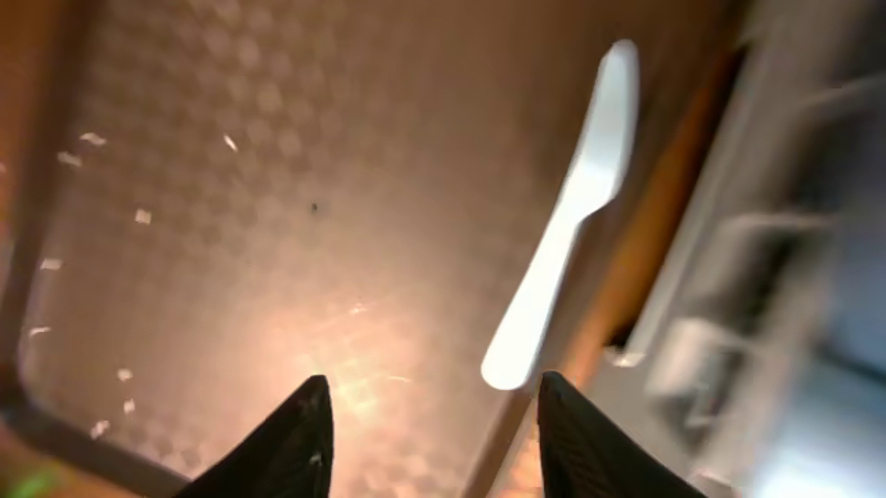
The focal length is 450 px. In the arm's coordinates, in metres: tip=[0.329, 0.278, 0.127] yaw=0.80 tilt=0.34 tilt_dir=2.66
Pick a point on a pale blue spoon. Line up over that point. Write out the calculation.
Pale blue spoon: pixel (568, 220)
Spot straight below the gripper: (465, 287)
Offset right in the image ~ 0.049 m
Offset up in the image ~ 0.035 m
Image right, in the arm's axes = (cos(yaw), sin(yaw)) = (cos(0.80), sin(0.80)) = (0.697, 0.717)
Image up, in the arm's axes = (-sin(yaw), cos(yaw)) = (-0.717, 0.697)
Move = offset right * image right + offset up * image up = 0.049 * (0.697, 0.717) + 0.035 * (-0.717, 0.697) = (0.009, 0.060) m
New position = tip + move = (0.329, 0.278) + (0.009, 0.060) = (0.338, 0.338) m
Length of the move = sqrt(0.009**2 + 0.060**2) = 0.061 m
Lined up before the move (within 0.02 m)? 0.061 >= 0.02, so no
